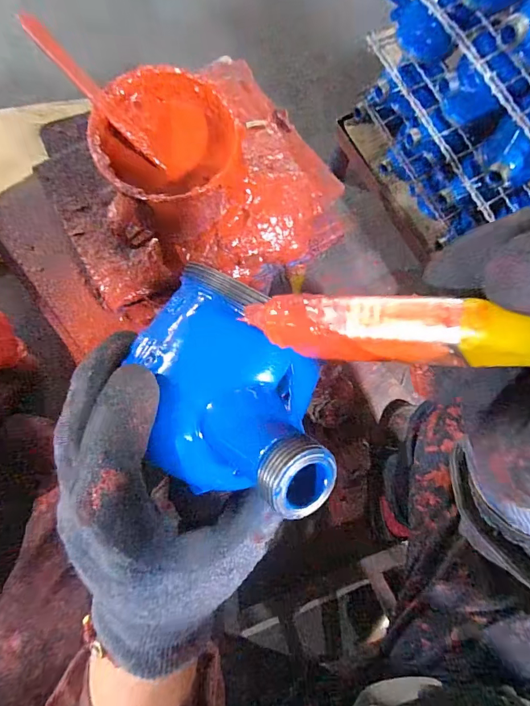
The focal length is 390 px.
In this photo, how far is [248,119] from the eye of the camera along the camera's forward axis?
483mm

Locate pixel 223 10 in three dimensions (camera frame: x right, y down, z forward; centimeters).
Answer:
(-10.9, -89.6, 102.8)

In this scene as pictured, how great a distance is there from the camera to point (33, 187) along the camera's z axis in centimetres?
46.3

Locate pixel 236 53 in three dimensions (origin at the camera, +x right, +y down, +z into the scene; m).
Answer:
(-0.079, -0.833, 1.091)

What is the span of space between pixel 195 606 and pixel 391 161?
26.66 inches

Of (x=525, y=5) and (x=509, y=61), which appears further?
(x=509, y=61)

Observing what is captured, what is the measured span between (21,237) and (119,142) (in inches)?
7.39

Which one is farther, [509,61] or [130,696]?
[509,61]

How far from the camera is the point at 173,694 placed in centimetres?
20.7

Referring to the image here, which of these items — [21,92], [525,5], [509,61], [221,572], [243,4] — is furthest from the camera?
[21,92]

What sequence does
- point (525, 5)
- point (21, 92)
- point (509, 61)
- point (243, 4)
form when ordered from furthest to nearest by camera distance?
point (21, 92) → point (243, 4) → point (509, 61) → point (525, 5)

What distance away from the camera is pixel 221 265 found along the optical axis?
45.0cm

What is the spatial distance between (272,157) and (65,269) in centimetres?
28.0

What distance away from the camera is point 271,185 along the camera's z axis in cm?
43.3

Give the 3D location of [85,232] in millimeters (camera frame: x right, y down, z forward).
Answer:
(-205, -137, 449)

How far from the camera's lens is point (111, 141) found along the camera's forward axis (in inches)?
14.67

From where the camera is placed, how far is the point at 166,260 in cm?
44.1

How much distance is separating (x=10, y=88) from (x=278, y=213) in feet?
3.897

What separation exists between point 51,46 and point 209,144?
15.3cm

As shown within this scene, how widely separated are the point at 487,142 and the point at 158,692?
2.055ft

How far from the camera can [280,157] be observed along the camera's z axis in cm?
46.3

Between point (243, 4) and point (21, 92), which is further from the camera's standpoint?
point (21, 92)

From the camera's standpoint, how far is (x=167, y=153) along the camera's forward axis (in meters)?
0.402
